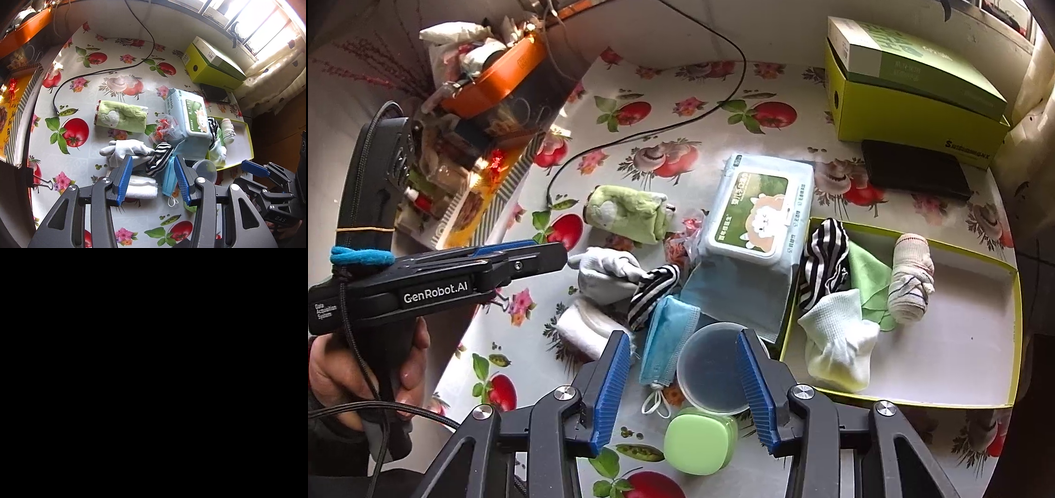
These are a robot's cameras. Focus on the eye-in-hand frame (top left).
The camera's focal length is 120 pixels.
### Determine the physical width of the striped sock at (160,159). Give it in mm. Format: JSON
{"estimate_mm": 30}

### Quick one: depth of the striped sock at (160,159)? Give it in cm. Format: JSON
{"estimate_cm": 21.9}

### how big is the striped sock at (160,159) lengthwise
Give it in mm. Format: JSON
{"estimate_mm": 77}

